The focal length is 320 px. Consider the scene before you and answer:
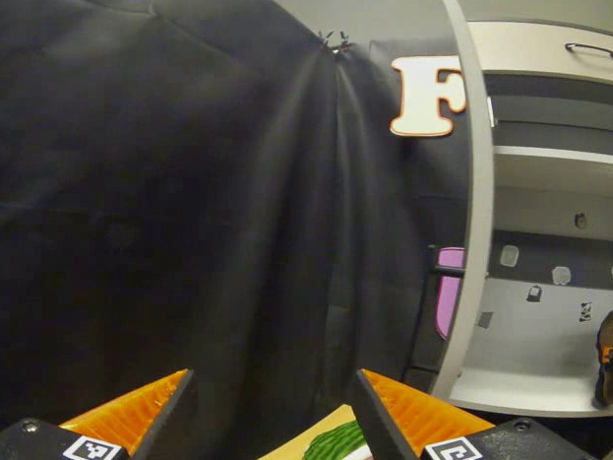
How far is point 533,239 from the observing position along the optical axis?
56.4cm

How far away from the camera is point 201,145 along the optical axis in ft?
1.562

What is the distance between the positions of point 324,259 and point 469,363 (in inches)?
18.95

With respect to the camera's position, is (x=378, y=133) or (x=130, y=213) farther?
(x=378, y=133)

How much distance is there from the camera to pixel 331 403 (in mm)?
871

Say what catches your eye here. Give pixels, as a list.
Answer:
- shoe [612, 341]

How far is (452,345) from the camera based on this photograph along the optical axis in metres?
0.206

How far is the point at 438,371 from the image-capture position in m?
0.218

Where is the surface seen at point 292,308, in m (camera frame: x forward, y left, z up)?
(0.739, 0.031, -0.217)

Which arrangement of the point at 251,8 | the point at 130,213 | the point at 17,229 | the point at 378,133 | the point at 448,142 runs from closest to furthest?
the point at 17,229, the point at 130,213, the point at 251,8, the point at 448,142, the point at 378,133

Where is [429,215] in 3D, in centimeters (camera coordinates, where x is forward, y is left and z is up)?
(79.8, -33.2, 4.6)

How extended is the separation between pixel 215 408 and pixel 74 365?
13.45 inches

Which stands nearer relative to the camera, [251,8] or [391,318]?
[251,8]

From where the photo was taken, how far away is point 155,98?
1.267 feet

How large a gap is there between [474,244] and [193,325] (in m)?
0.461

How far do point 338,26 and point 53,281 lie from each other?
1.234m

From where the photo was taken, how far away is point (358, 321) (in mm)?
889

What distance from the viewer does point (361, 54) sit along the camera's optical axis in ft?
2.941
